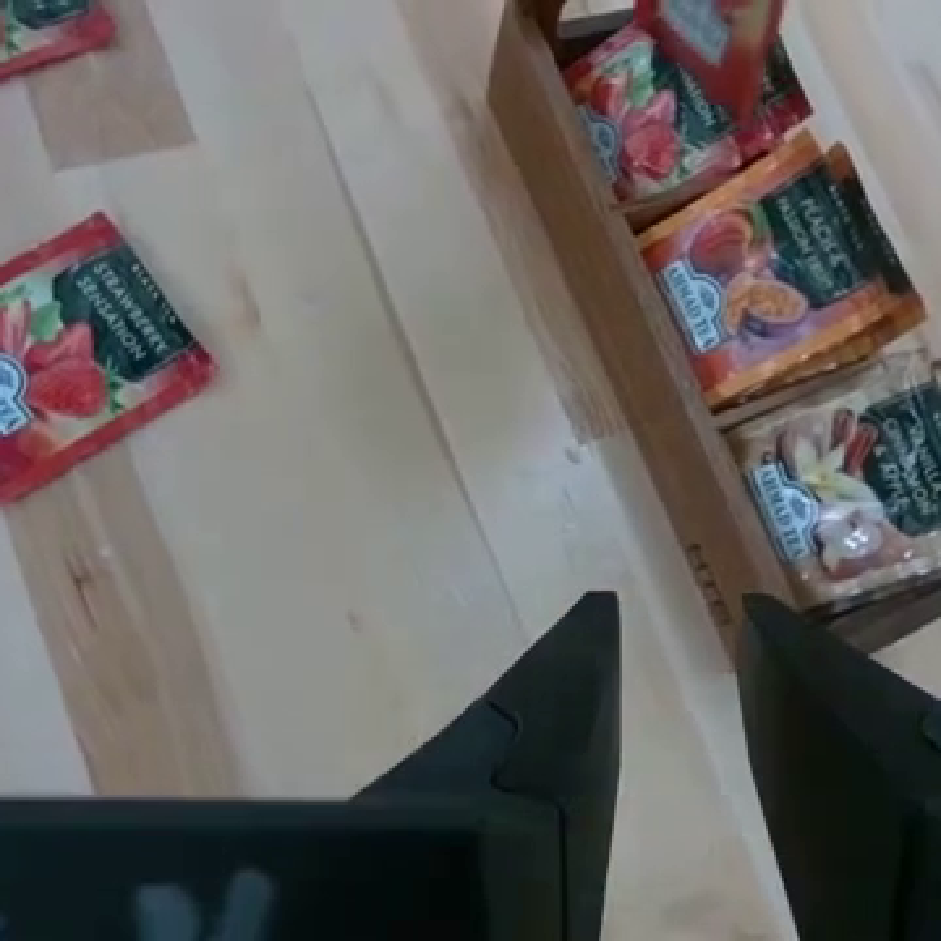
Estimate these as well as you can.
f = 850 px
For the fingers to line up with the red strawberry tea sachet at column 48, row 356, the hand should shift 181 mm left.
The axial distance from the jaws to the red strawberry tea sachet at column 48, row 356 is 161 mm.
